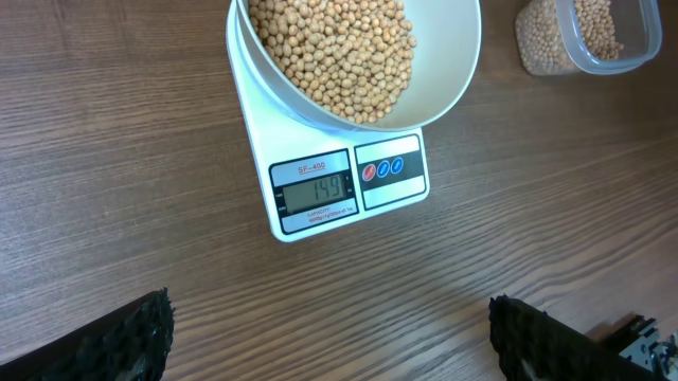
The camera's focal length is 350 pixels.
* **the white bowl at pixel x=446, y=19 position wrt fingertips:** right 8.0 cm, up 7.5 cm, forward 21.6 cm
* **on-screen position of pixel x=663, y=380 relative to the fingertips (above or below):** below
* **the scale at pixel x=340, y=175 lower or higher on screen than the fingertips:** higher
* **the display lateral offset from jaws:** left 2.2 cm
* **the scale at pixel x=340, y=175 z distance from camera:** 27.9 cm
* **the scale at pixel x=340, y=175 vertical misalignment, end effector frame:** down 3.9 cm
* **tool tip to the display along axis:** 17.1 cm
